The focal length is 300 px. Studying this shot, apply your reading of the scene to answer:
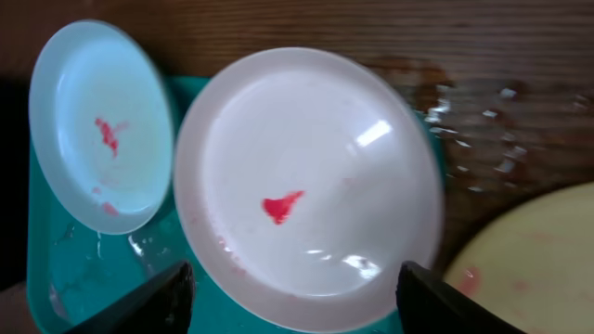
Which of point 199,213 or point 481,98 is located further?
point 199,213

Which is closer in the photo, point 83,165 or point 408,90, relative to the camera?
point 408,90

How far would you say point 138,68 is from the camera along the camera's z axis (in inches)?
9.81

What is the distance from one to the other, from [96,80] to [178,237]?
0.537ft

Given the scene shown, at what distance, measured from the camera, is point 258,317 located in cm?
24.1

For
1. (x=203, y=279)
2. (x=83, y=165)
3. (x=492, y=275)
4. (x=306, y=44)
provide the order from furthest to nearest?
(x=83, y=165)
(x=203, y=279)
(x=306, y=44)
(x=492, y=275)

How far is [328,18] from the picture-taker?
209mm

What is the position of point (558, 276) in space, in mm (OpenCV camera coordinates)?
(144, 60, 163)

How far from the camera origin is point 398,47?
0.192 m

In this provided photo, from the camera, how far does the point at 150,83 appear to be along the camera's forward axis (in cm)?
24.7

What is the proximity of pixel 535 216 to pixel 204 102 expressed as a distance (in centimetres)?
21.3

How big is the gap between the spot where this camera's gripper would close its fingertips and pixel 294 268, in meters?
0.130

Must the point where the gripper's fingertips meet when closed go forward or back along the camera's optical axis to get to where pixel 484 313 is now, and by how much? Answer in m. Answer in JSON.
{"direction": "back", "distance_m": 0.033}

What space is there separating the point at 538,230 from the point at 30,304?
1.637 ft

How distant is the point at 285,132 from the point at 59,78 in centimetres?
24.0

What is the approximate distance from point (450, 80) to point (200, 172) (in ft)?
0.606

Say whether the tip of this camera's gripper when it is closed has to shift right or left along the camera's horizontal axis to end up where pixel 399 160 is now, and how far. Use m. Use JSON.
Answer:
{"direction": "right", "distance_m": 0.060}

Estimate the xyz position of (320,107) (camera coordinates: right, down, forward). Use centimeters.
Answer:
(1.7, -3.7, 19.0)

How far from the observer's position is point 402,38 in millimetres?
191

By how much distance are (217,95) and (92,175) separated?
190 mm

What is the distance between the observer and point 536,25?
0.163 m

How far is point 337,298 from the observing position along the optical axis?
0.205 metres

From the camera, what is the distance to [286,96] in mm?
198

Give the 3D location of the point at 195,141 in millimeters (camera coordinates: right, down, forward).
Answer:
(-74, -18, 224)

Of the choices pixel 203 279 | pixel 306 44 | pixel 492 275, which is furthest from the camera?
pixel 203 279

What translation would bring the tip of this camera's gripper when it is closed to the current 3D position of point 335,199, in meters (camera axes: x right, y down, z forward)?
(0.027, -0.013, 0.102)

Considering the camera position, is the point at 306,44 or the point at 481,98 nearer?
the point at 481,98
